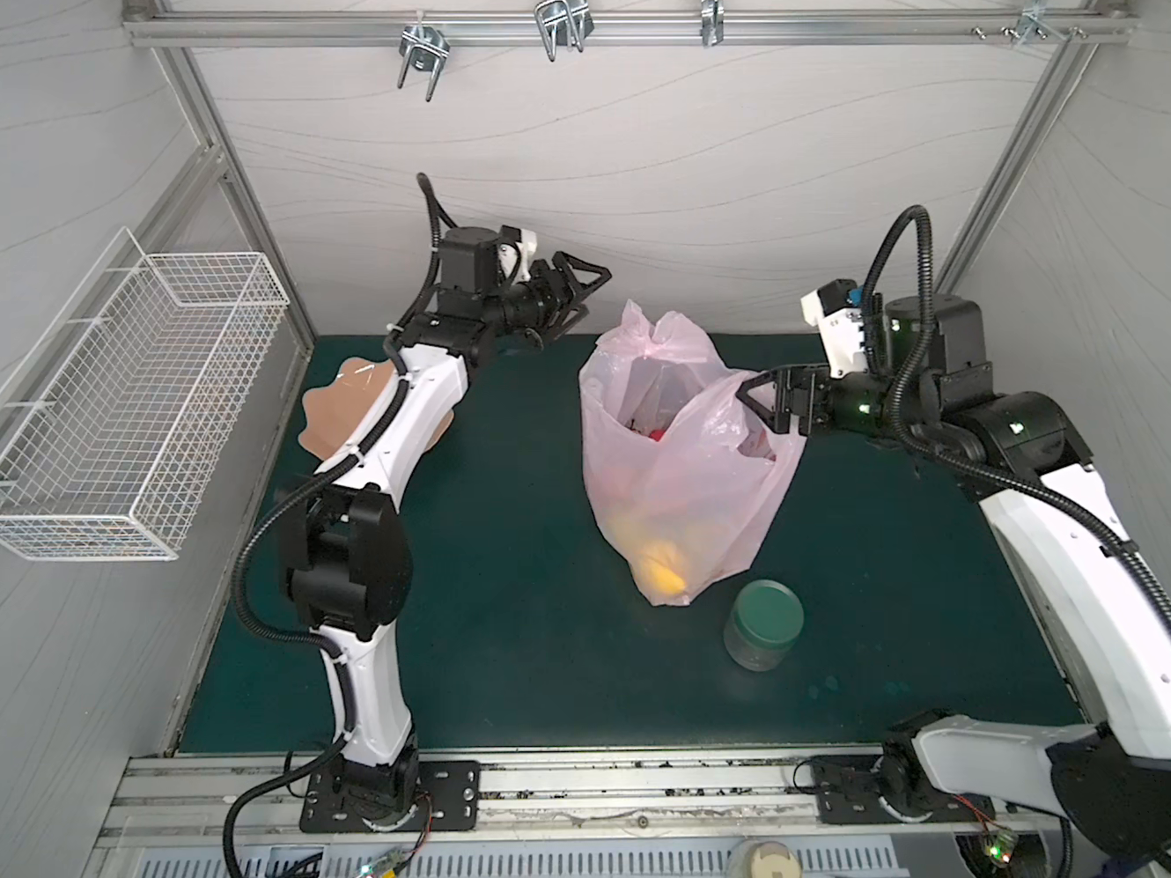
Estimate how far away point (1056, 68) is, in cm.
88.5
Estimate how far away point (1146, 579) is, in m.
0.42
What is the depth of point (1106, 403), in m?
0.83
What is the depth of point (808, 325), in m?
0.64
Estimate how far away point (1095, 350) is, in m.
0.85
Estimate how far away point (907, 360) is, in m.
0.52
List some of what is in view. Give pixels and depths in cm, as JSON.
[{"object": "metal crossbar rail", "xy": [941, 25], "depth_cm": 81.5}]
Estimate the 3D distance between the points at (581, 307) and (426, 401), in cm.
33.2
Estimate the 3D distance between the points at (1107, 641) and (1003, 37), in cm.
75.2
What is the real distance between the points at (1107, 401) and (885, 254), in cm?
51.6
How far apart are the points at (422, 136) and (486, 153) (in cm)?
9.7
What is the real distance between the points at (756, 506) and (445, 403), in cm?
37.7
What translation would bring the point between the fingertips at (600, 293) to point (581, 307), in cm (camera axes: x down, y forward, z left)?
1.5, 2.5, 2.5
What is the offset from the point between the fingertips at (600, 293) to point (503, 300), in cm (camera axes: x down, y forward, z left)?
2.4, -10.0, 11.3
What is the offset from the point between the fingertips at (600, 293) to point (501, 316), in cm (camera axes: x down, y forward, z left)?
4.3, -10.4, 11.4
